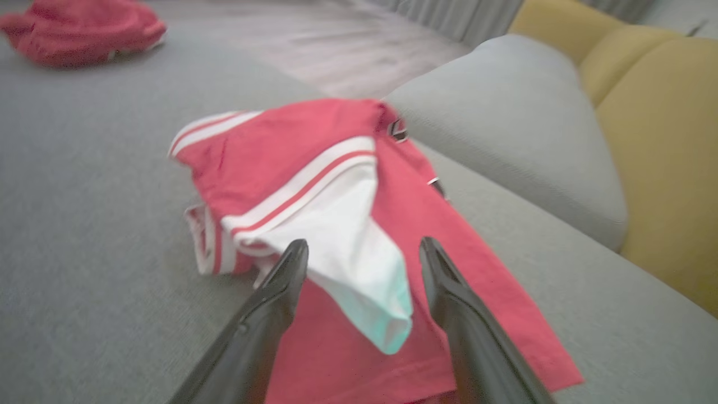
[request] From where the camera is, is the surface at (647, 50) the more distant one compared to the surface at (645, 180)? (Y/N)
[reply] Y
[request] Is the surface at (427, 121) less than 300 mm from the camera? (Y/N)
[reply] N
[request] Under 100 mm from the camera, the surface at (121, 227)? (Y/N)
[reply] N
